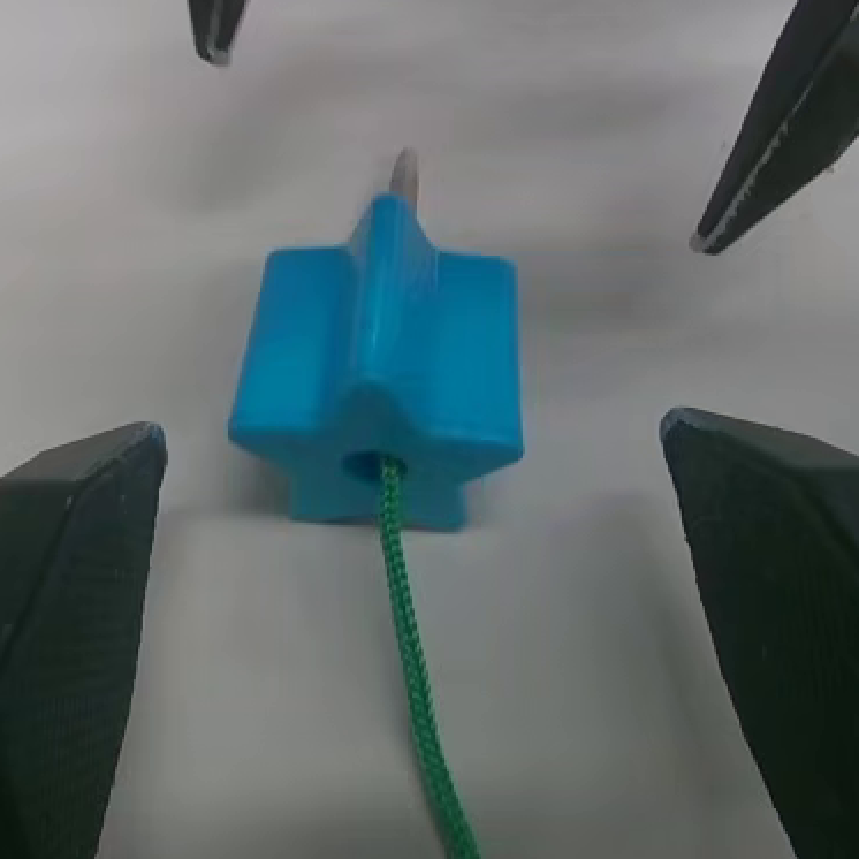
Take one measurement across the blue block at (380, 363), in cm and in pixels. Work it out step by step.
True size ~ 4.0 cm
Endpoints: (369, 519), (393, 192)
Apparent size = sqrt((393 - 369)**2 + (519 - 192)**2) = 328 px
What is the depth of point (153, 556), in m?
0.11
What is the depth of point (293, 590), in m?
0.11
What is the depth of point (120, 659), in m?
0.08
